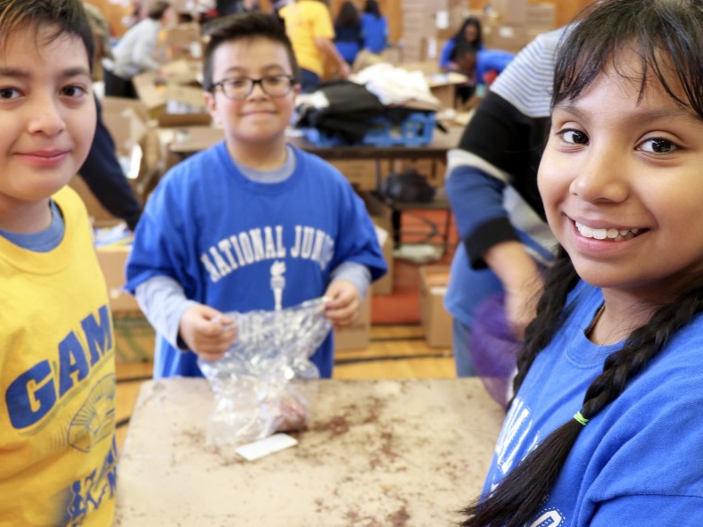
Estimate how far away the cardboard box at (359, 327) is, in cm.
410.9
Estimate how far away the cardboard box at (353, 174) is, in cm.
588.3
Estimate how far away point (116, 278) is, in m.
3.725
